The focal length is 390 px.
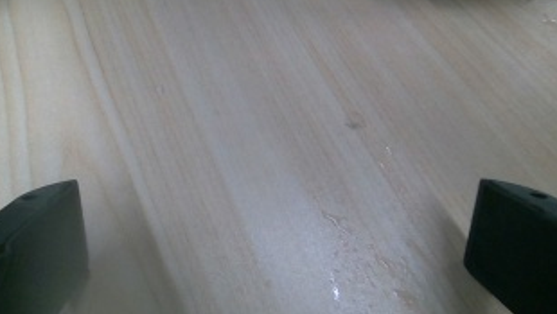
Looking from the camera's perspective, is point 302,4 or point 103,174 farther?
point 302,4

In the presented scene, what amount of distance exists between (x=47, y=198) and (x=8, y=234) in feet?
0.04

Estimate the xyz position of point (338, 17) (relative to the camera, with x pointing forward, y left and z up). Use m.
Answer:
(0.139, -0.020, 0.048)

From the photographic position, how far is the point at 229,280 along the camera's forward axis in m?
0.09

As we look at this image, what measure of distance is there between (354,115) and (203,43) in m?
0.05

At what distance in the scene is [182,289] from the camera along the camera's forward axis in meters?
0.09

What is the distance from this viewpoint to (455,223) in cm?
10.5

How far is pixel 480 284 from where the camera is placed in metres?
0.09

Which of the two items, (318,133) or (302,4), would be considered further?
(302,4)

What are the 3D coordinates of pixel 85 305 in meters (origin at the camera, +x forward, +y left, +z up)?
(0.087, 0.045, -0.035)

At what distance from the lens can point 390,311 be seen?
9.3 cm

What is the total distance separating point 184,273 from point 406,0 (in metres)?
0.12

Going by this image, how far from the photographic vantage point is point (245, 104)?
0.387ft

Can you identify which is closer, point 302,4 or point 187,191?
point 187,191

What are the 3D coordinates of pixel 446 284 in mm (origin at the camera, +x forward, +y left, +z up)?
(97, -40, -31)

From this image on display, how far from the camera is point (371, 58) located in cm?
13.1

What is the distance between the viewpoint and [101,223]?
0.10m

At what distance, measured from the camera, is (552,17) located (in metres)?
0.15

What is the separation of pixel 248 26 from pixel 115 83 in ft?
0.16

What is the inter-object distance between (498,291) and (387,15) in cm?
9.7

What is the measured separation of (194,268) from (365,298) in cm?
4.1
